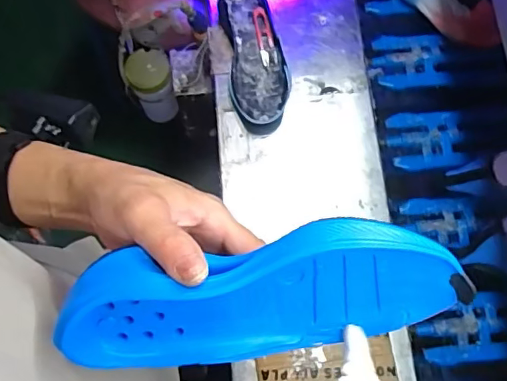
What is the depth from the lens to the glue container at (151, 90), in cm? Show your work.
Edges: (142, 48), (159, 122)
Actual size across the view: about 13.6 cm
Size in pixels = sqrt((159 - 142)^2 + (122 - 48)^2) = 76 px
Focal length: about 520 px
Depth = focal length * actual size / size in pixels = 520 * 13.6 / 76 = 93.1 cm
